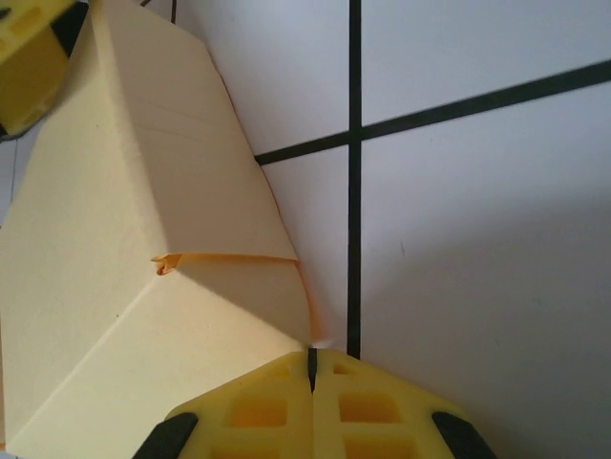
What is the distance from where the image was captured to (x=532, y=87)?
72mm

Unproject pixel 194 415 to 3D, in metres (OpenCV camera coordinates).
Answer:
(-0.019, 0.030, 0.063)

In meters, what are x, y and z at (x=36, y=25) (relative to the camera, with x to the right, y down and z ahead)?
(-0.075, -0.058, 0.104)

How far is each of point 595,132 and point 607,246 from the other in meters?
0.020

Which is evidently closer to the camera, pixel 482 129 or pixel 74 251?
pixel 482 129

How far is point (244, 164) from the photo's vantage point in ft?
0.386

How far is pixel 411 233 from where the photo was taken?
0.282 feet

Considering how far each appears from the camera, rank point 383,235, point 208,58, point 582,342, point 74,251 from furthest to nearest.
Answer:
point 208,58 → point 74,251 → point 383,235 → point 582,342

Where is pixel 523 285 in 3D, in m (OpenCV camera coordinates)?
(0.041, 0.010, 0.070)

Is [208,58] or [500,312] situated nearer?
[500,312]

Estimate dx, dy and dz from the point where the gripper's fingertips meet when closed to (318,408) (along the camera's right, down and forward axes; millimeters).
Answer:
(0, -5, -29)

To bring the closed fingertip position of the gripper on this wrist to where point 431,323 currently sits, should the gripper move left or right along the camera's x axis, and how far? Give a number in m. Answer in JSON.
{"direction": "right", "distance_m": 0.025}

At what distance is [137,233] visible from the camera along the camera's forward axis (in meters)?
0.086

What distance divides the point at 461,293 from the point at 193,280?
0.056 m

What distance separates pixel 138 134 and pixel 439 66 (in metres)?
0.074

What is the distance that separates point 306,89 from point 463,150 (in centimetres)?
5.2

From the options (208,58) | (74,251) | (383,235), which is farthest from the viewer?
(208,58)

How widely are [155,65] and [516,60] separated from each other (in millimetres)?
100

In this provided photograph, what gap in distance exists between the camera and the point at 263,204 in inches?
4.39

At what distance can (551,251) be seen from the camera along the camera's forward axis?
0.068 meters

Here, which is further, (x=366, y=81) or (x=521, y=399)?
(x=366, y=81)

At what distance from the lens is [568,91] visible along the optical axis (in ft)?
0.222

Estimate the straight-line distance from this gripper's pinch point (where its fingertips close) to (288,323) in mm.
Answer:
14

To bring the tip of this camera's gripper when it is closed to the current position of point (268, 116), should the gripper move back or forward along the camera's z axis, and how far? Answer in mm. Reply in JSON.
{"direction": "forward", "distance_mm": 29}

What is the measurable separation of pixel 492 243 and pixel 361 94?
0.050 m

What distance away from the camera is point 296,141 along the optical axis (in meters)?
0.113

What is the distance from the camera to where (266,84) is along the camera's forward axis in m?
0.124
